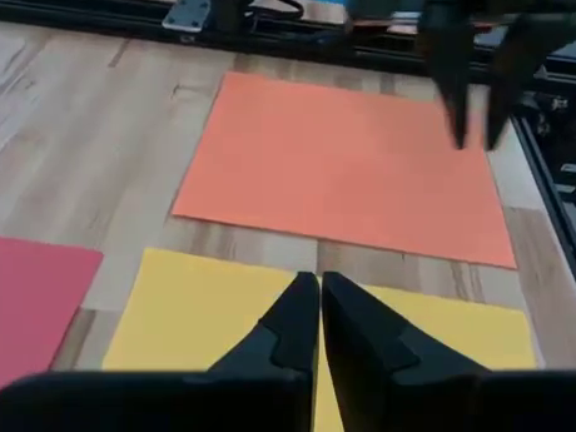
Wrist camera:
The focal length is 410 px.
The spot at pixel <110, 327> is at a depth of 28.8 cm.
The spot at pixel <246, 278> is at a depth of 32.4 cm.
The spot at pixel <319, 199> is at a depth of 38.5 cm.
